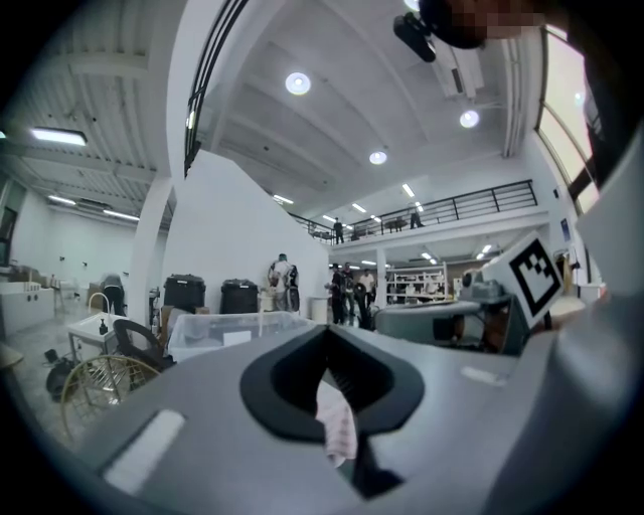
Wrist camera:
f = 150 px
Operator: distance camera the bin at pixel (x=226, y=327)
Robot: Roughly 669 millimeters.
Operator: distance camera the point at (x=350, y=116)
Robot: Roughly 4047 millimeters.
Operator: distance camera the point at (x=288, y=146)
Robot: Roughly 5311 millimeters.
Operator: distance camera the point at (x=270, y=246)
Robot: Roughly 3419 millimeters.
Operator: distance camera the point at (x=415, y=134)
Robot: Roughly 4193 millimeters.
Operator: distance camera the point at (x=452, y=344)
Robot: Roughly 103 millimeters.
